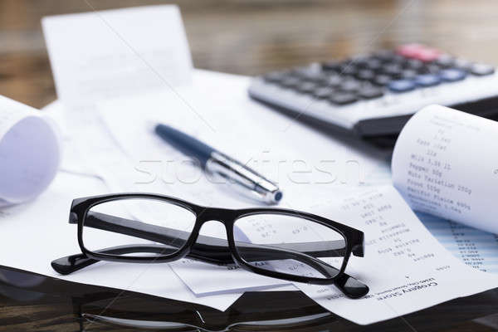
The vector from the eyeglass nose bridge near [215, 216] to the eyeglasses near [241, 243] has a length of 1.7 cm.
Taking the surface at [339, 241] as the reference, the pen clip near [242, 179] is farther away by 7.3 cm.
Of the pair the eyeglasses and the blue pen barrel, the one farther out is the blue pen barrel.
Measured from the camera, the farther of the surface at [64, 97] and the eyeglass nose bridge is the surface at [64, 97].
